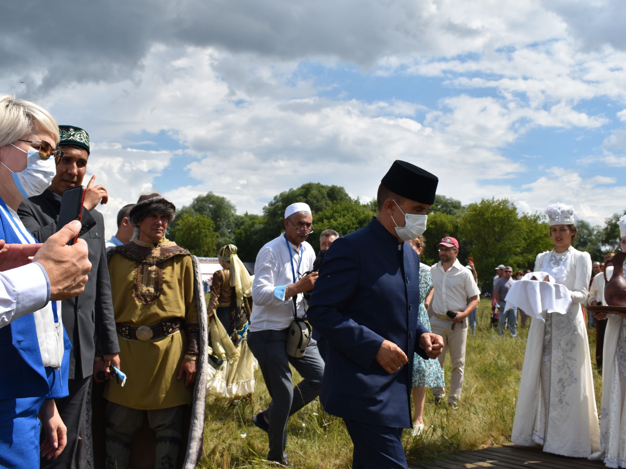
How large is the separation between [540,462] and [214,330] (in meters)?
3.68

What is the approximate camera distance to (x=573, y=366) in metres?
5.00

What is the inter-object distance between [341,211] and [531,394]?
51.5 metres

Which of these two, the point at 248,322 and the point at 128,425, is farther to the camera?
the point at 248,322

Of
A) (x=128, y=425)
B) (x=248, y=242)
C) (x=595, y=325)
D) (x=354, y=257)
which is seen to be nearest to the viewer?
(x=354, y=257)

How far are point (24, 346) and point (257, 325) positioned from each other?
2807 millimetres

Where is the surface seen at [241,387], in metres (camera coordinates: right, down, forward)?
(-0.84, 1.80, 6.25)

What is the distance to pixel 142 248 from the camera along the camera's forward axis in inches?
149

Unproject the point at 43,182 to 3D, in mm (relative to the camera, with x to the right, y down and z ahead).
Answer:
(-945, -182, 1888)

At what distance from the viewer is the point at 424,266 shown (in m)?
6.34

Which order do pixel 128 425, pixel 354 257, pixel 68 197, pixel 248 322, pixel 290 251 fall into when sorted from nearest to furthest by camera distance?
1. pixel 68 197
2. pixel 354 257
3. pixel 128 425
4. pixel 290 251
5. pixel 248 322

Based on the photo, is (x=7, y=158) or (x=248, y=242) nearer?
(x=7, y=158)

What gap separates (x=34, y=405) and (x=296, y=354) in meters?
2.73

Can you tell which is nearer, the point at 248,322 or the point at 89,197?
the point at 89,197

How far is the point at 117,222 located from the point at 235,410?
98.4 inches

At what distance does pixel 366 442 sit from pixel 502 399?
4.27 m

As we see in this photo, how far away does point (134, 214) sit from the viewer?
3.80 meters

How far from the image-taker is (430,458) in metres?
4.84

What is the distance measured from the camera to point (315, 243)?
192 feet

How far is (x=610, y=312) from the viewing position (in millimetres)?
4886

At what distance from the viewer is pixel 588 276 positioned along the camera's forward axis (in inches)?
200

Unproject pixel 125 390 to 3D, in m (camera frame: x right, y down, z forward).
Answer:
(-1.24, 1.03, 3.56)

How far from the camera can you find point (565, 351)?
5.05 m
